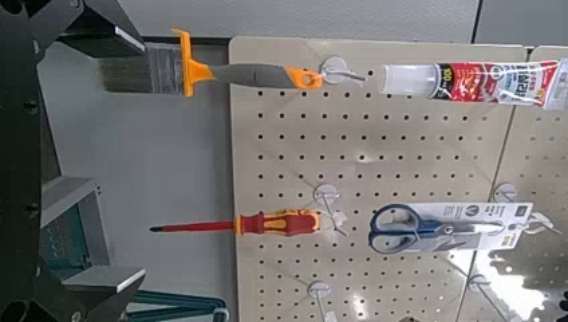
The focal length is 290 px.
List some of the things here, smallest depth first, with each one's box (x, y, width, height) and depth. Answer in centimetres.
red sealant tube: [382, 59, 186, 51]; 30.0 cm
teal metal frame: [127, 290, 101, 32]; 31.1 cm
red screwdriver: [150, 209, 170, 27]; 34.1 cm
white pegboard hook: [320, 56, 47, 30]; 37.2 cm
beige pegboard: [229, 38, 297, 284]; 41.6 cm
white pegboard hook: [313, 184, 35, 52]; 42.9 cm
white pegboard hook: [493, 182, 70, 53]; 44.8 cm
blue scissors: [368, 204, 134, 50]; 46.7 cm
white pegboard hook: [308, 280, 30, 42]; 48.5 cm
white pegboard hook: [468, 274, 41, 48]; 50.2 cm
beige pegboard: [476, 47, 92, 275]; 51.2 cm

